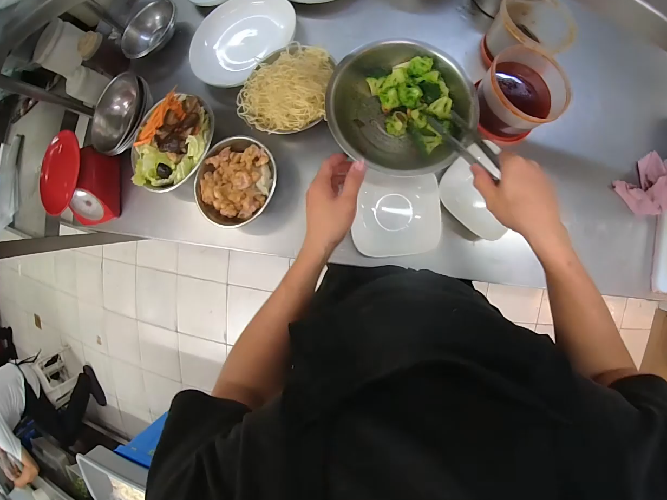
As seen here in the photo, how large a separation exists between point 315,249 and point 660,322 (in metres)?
2.251

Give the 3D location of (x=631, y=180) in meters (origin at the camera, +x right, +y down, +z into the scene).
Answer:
(0.667, -0.173, 0.522)

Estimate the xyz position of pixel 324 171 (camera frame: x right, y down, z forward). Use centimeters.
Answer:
(-1.5, -11.2, 47.2)

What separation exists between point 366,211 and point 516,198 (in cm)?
27.1

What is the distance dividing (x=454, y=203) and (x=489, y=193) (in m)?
0.162

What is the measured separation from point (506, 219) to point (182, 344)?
1.699m

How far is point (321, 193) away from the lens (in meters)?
0.455

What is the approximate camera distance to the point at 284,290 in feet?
1.445

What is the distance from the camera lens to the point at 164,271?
159.1 cm

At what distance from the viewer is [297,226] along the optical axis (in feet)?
1.959

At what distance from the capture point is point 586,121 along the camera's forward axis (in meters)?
0.523

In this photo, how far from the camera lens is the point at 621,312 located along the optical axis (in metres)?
1.304

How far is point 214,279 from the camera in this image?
155.3 centimetres

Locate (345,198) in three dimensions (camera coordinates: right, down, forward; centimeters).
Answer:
(1.5, -6.8, 44.5)

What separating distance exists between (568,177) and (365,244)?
442mm

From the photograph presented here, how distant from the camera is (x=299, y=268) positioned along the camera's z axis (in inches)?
17.57

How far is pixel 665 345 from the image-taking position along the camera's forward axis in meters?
1.311
